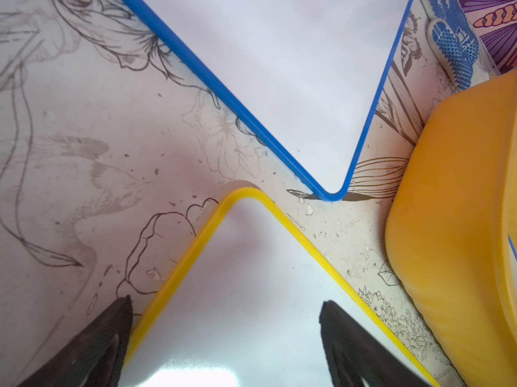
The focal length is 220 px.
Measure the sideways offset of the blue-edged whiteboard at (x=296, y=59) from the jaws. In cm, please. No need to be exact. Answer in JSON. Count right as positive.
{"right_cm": 5}
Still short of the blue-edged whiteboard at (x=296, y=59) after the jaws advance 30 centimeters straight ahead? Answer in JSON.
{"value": false}
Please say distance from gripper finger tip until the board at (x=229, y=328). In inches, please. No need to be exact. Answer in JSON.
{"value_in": 1}
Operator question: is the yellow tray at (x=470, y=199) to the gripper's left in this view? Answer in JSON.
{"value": false}
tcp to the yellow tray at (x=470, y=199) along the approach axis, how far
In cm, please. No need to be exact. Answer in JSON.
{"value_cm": 6}
